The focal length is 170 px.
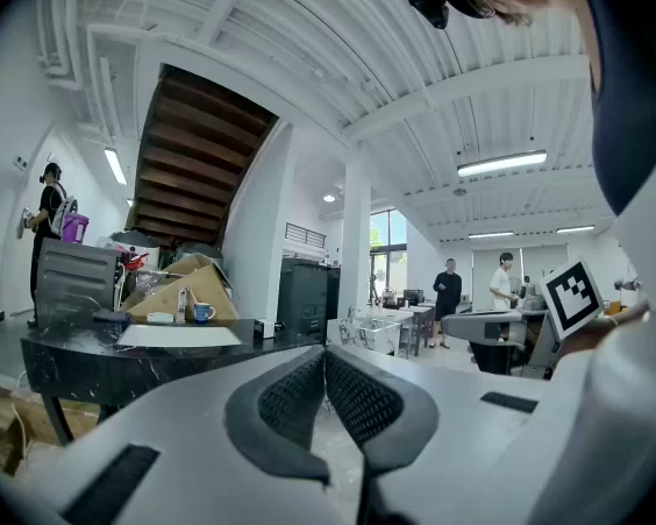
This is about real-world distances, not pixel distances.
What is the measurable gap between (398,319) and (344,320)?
0.773 meters

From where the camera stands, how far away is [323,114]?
4.835 ft

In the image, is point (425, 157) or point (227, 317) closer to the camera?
point (227, 317)

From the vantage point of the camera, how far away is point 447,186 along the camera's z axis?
8.468 feet

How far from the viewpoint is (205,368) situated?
1.251 feet

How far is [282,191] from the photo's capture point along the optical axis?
139.9 cm

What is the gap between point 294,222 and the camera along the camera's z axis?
6777mm

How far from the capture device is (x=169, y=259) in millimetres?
1916

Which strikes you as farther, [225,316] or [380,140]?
[380,140]

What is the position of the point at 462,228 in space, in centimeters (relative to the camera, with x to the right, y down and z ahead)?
(352.9, -88.3, 394.8)

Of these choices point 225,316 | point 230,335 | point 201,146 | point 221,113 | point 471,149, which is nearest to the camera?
point 230,335

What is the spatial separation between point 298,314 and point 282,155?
59.85 inches

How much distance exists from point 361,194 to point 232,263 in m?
1.754

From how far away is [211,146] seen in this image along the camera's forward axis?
4.816 ft

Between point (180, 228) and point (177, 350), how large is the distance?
8.130 feet

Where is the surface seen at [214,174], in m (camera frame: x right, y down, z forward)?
(-1.320, -1.039, 1.704)

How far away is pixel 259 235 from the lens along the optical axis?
1.536 meters

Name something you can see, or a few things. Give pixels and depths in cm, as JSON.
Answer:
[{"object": "bottle", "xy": [182, 305], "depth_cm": 66.8}]
